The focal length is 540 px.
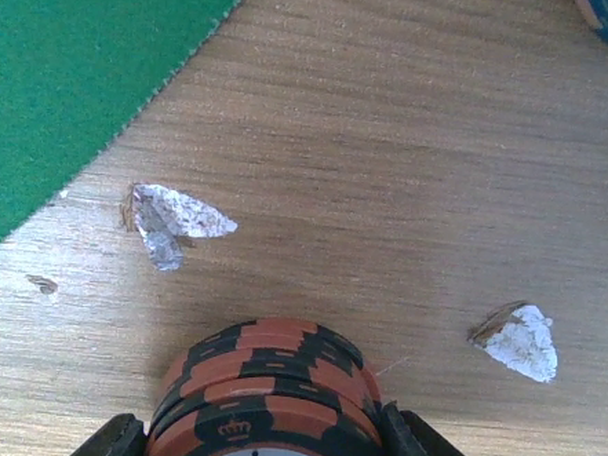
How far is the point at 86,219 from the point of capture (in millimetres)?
86

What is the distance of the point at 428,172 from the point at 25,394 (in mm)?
83

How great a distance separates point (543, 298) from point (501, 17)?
4.8cm

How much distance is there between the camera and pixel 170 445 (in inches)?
2.97

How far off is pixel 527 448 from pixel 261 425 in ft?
0.211

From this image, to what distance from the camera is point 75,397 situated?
98mm

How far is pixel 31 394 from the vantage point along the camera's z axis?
0.097 m

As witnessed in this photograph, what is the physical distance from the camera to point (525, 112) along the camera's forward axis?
8.5 centimetres

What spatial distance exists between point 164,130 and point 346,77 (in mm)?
28

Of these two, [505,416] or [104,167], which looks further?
[505,416]

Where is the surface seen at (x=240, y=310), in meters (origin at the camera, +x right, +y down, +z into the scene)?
(-0.011, 0.015, 0.094)

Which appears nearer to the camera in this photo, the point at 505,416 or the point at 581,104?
the point at 581,104

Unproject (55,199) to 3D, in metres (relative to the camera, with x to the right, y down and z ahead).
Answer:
(-0.040, -0.005, 0.084)

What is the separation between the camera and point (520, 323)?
3.87 inches

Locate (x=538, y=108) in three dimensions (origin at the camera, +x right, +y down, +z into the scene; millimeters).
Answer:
(35, -18, 85)

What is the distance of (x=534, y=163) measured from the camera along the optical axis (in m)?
0.088

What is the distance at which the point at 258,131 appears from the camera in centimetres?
8.2

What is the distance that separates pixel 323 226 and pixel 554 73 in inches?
1.61

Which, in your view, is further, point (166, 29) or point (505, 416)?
point (505, 416)

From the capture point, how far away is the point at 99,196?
8.4 centimetres

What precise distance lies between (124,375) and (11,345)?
2.1cm
